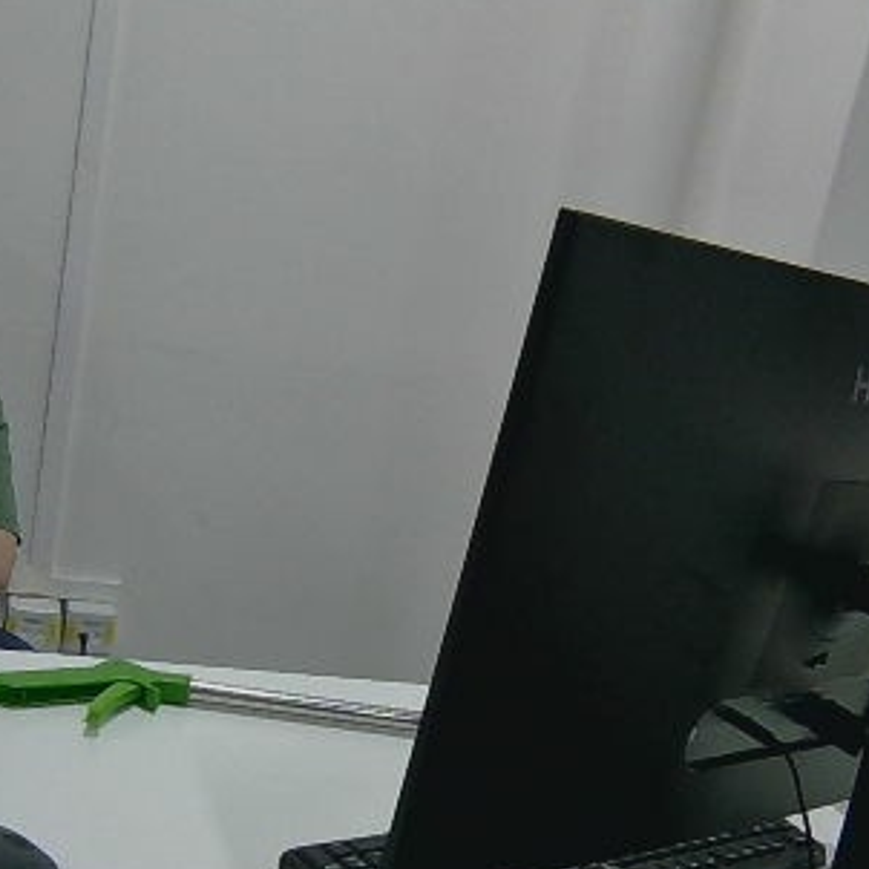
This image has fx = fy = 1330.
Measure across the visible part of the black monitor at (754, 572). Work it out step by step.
Physical size: about 30.9 cm
Endpoints: (682, 838), (836, 277)
Size in the image = sqrt((836 - 682)^2 + (838 - 277)^2) = 582 px
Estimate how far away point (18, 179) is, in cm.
213.2
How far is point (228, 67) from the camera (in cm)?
217.9
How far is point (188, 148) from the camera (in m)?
2.197
